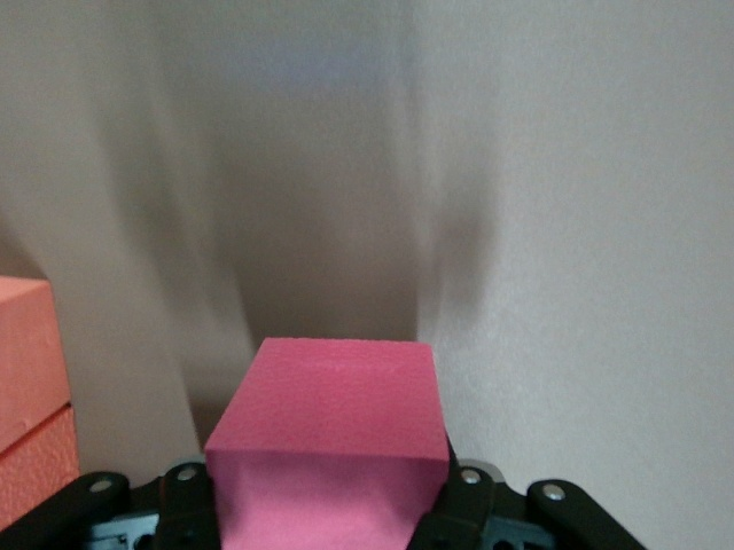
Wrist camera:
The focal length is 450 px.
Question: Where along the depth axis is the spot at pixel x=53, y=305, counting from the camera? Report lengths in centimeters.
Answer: roughly 19 centimeters

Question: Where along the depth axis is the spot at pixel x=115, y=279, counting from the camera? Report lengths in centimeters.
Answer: roughly 18 centimeters

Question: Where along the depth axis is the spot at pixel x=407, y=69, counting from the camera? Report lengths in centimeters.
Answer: roughly 15 centimeters

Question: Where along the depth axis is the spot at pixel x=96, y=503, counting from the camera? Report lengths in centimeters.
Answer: roughly 10 centimeters

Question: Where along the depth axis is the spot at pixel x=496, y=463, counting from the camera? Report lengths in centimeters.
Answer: roughly 20 centimeters

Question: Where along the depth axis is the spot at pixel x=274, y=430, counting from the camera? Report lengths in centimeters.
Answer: roughly 11 centimeters

